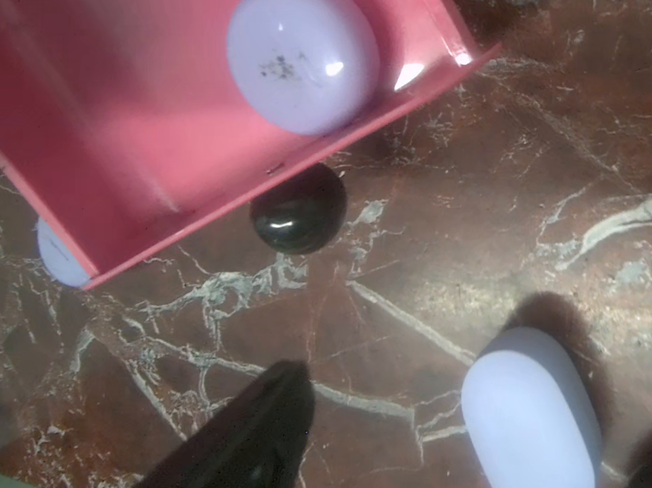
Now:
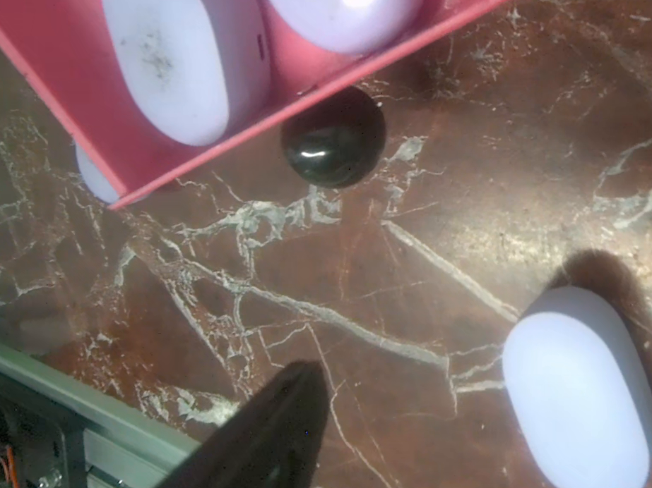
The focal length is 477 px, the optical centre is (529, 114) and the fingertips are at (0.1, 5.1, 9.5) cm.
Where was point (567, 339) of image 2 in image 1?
[518, 375]
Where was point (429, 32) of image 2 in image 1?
[382, 116]
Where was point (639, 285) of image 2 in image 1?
[580, 320]
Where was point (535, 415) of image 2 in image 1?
[493, 451]
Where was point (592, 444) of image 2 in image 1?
[545, 473]
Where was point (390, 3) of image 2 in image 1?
[347, 91]
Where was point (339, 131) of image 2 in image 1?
[303, 203]
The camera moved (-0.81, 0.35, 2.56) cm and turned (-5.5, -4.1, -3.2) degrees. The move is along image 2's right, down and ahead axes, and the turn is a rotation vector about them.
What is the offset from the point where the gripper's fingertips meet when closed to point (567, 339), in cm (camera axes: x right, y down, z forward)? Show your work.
Match in image 1: (518, 375)
Lens distortion: small
Corrected for the turn = (518, 375) rotated by (5.5, 4.1, 3.2) degrees = (539, 318)
Disparity in x = 539 - 567 = -28 px
Pixels from centre = 539 - 529 = 10 px
Depth = (focal length * move right - pixels from centre * move ahead) / disparity = (477 * (-0.81) - 10 * 2.56) / (-28) = (-386.37 - 25.6) / (-28) = -411.97 / (-28) = 14.7 cm
Right of the camera ≈ 1.1 cm
Down from the camera ≈ 6.5 cm
From the fingertips = (right, down, depth) - fingertips = (1.1, 6.5, 14.7) - (0.1, 5.1, 9.5) = (1.0, 1.4, 5.2) cm
Would the fingertips close on that exact spot? no
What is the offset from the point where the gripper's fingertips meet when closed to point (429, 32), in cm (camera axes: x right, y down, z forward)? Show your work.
Match in image 1: (382, 116)
Lens distortion: small, but non-square pixels can throw off triangulation
Estimated depth ≈ 10.2 cm
Right of the camera ≈ -2.2 cm
Down from the camera ≈ -1.6 cm
From the fingertips = (right, down, depth) - fingertips = (-2.2, -1.6, 10.2) - (0.1, 5.1, 9.5) = (-2.3, -6.7, 0.7) cm
Would the fingertips close on that exact spot? no
